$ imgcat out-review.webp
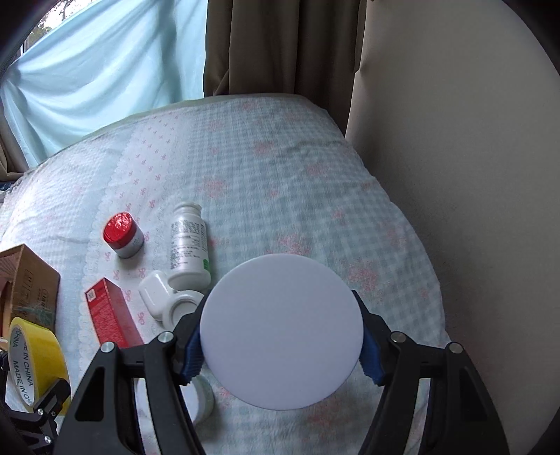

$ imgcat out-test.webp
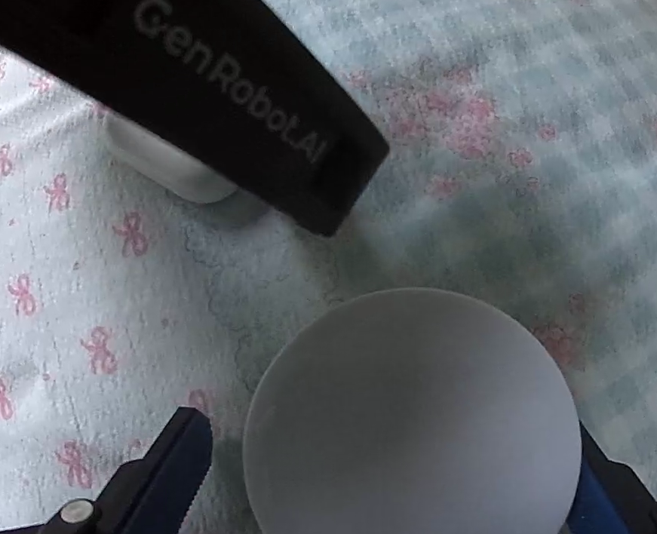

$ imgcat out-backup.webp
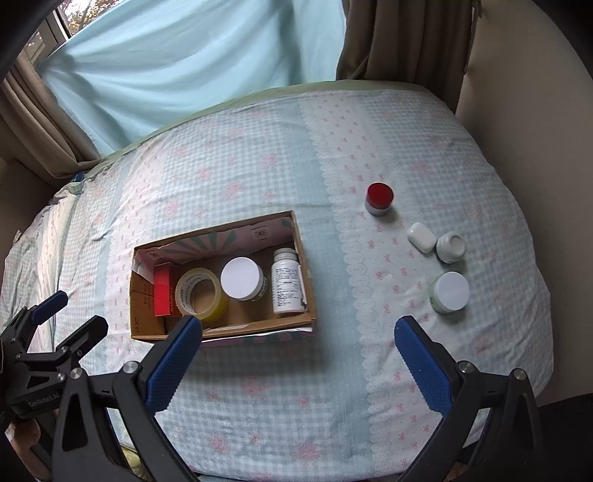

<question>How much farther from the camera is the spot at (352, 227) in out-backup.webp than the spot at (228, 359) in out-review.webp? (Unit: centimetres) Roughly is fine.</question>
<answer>35 centimetres</answer>
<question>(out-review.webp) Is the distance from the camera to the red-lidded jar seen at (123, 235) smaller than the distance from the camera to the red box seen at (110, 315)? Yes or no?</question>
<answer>No</answer>
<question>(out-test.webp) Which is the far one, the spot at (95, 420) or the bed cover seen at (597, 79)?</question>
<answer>The bed cover seen at (597, 79)</answer>
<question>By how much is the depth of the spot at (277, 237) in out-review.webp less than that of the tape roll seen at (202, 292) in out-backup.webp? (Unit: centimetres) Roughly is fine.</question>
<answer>14 centimetres</answer>
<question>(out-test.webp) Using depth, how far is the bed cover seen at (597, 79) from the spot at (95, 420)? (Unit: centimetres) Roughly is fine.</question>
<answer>About 21 centimetres</answer>
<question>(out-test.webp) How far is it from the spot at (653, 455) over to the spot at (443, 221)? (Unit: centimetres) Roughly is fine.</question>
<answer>About 10 centimetres</answer>
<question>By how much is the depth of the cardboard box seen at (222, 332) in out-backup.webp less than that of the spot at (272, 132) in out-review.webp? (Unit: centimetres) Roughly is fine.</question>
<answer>11 centimetres</answer>
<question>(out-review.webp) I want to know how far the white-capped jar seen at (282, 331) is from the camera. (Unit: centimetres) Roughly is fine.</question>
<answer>About 8 centimetres</answer>
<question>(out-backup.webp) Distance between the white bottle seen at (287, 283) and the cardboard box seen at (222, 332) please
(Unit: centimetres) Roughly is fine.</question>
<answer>About 12 centimetres</answer>
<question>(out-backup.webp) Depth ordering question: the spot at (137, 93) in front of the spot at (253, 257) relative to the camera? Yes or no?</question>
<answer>No</answer>
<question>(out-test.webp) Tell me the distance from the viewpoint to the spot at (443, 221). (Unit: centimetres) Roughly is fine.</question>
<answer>About 13 centimetres</answer>
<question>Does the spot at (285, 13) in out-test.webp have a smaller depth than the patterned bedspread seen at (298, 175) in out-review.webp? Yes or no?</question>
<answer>Yes</answer>
